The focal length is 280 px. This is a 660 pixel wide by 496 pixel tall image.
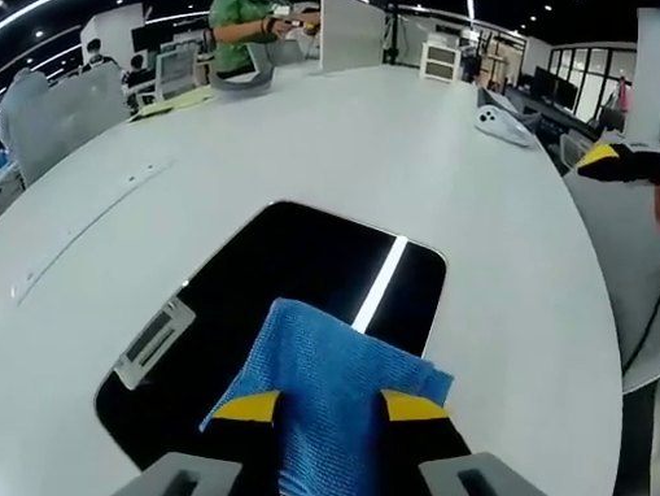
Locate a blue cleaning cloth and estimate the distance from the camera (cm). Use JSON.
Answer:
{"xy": [332, 417], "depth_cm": 10.4}

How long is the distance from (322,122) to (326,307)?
363 mm

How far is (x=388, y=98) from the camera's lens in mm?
610

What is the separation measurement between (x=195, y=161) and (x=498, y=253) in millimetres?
377

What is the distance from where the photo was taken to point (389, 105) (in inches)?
21.62

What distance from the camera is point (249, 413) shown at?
0.082 meters

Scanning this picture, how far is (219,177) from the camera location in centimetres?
29.5

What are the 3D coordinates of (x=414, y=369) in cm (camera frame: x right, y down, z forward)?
(4.3, 6.1, 12.5)

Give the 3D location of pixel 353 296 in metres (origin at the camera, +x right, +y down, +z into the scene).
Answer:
(0.015, 0.031, 0.174)

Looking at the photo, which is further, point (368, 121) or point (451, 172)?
point (368, 121)

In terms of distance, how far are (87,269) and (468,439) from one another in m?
0.339

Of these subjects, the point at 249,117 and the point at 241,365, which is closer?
the point at 241,365

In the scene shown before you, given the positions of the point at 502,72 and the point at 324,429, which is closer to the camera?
the point at 324,429

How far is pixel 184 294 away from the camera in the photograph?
170mm

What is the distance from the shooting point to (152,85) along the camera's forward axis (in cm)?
188.9

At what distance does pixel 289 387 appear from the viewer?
0.114 metres

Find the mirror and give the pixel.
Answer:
(280, 300)

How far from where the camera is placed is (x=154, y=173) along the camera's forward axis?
31.9 centimetres

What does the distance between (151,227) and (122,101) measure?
2.892ft
